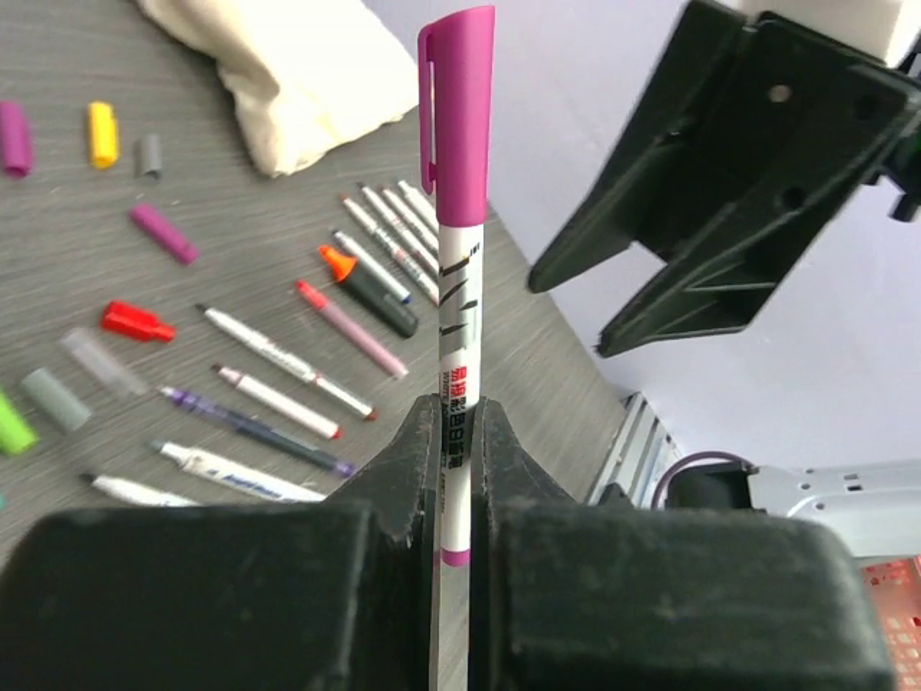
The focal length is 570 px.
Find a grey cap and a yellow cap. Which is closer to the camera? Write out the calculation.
Grey cap: pixel (52, 396), depth ≈ 24.9 cm
Yellow cap: pixel (104, 125), depth ≈ 33.2 cm
Comparison: 24.9 < 33.2
Closer: grey cap
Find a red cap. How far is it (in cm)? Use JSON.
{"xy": [123, 317], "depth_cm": 28.7}
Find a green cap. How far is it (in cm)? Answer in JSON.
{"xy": [23, 438], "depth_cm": 23.3}
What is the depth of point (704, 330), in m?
0.227
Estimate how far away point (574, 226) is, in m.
0.216
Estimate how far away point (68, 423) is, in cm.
25.2
